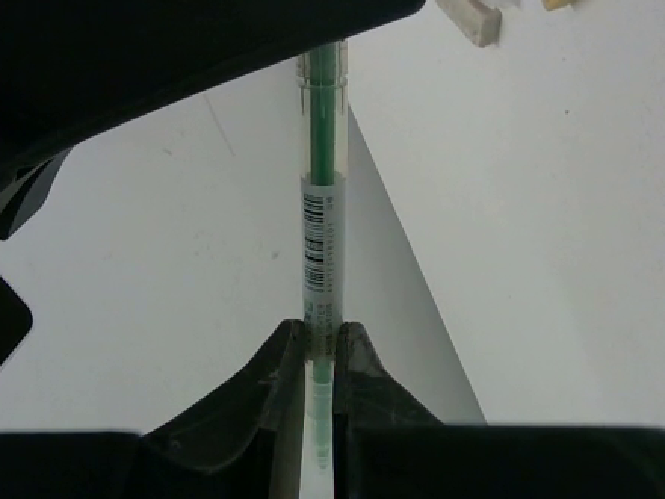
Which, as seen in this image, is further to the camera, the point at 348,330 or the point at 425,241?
the point at 425,241

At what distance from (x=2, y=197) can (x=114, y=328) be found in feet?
1.922

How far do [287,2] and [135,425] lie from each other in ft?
2.049

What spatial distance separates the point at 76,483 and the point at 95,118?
0.084 metres

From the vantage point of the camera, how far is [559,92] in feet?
0.945

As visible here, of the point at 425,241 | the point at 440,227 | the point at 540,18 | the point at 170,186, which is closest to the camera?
the point at 540,18

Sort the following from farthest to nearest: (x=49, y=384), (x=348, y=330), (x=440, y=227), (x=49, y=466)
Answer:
(x=49, y=384) > (x=440, y=227) > (x=348, y=330) > (x=49, y=466)

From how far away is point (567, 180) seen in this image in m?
0.307

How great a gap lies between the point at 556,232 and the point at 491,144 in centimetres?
7.4

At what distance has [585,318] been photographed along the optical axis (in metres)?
0.336

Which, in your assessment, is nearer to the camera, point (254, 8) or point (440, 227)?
point (254, 8)

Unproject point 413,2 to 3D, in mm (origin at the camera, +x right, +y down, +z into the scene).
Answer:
(13, -40, 96)

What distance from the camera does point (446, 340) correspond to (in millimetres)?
671

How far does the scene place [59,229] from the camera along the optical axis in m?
0.687

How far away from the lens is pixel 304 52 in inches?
3.99

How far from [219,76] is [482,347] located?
0.459 meters

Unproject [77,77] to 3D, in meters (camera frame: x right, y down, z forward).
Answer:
(-0.044, -0.029, 0.103)

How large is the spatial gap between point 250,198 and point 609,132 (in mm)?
495

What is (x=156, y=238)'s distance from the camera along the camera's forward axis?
27.19 inches

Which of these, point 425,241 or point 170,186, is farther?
point 170,186

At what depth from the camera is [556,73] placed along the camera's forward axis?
0.937 ft

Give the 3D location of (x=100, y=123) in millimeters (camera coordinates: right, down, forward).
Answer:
(-40, -22, 104)

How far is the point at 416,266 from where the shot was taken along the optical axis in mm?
690
